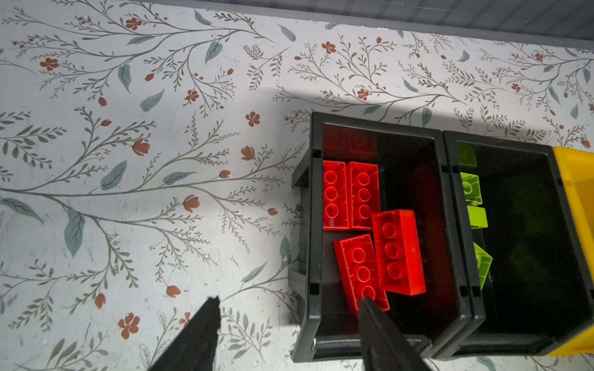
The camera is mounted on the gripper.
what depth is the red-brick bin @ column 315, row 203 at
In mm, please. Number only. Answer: 166
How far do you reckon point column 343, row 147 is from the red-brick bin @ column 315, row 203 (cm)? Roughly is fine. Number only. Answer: 8
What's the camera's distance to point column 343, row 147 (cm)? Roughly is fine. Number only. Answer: 22
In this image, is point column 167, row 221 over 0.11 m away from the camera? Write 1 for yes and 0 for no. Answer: 1
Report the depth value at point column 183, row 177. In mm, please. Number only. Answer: 225
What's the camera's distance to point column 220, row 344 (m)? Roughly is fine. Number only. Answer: 0.20
